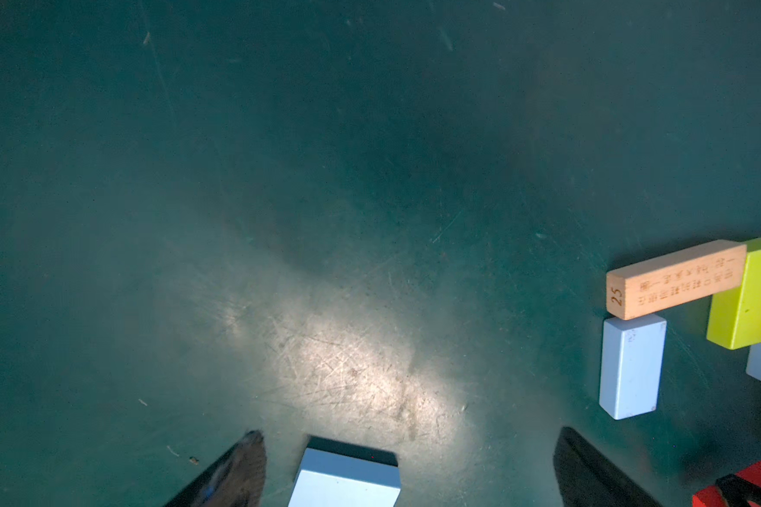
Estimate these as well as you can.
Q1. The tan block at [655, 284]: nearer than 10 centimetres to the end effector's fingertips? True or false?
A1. False.

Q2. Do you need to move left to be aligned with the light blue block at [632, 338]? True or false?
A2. False.

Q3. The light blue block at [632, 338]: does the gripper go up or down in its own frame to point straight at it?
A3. Down.

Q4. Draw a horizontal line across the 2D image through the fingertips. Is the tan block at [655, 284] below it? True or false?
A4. False.

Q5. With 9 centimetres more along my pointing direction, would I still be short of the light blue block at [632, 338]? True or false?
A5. False.

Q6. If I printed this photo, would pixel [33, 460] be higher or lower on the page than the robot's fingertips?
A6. Lower.

